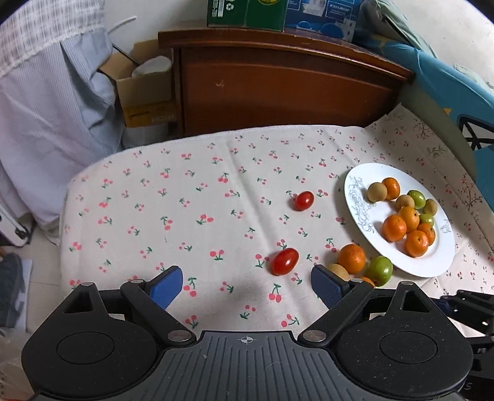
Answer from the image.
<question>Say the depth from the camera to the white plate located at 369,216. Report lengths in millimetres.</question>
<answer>268 millimetres.</answer>
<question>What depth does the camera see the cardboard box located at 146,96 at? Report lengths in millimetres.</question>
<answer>429 millimetres.</answer>
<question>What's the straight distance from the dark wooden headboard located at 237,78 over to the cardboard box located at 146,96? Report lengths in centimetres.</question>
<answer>23.2 centimetres.</answer>
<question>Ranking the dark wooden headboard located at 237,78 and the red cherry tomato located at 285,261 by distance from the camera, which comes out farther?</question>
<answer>The dark wooden headboard.</answer>
